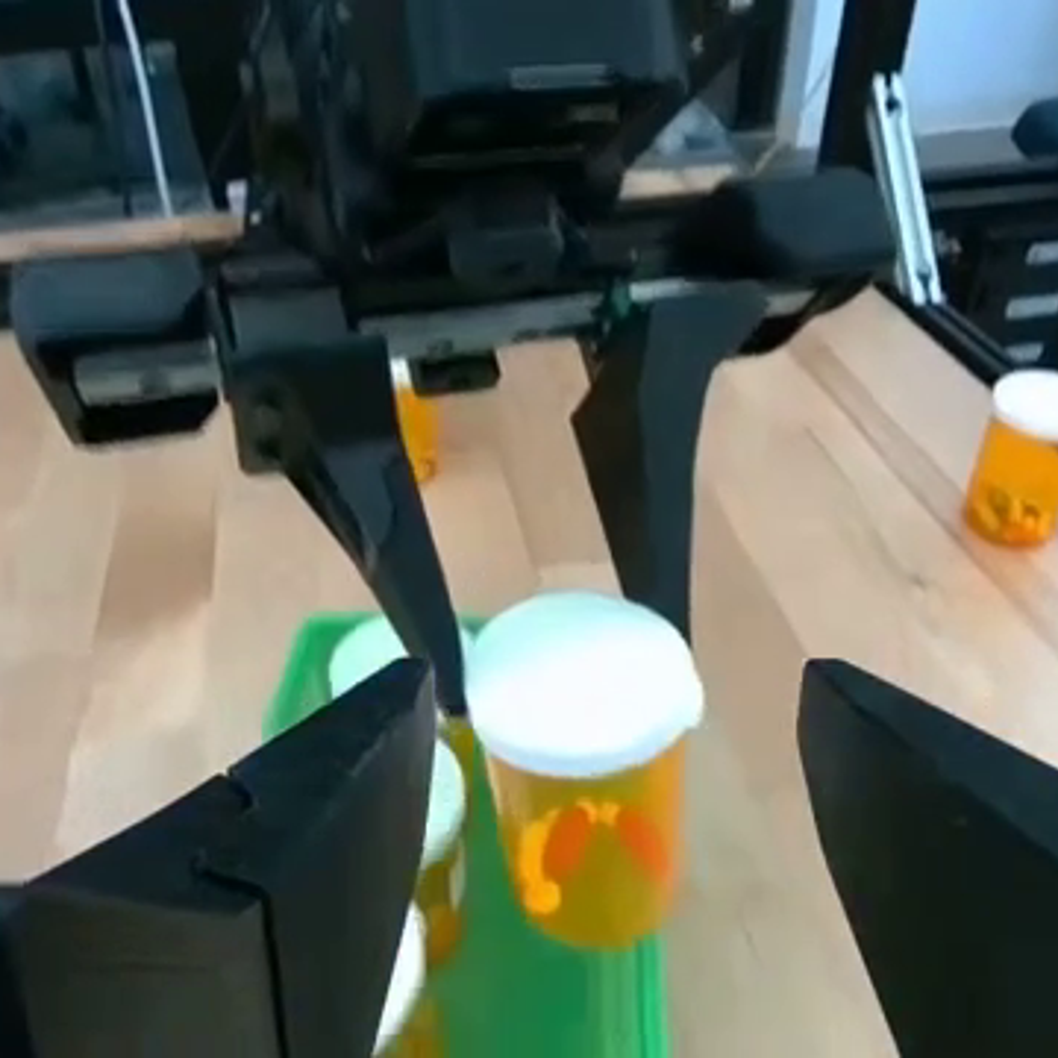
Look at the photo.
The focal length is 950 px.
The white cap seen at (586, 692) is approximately 4.5cm in width.
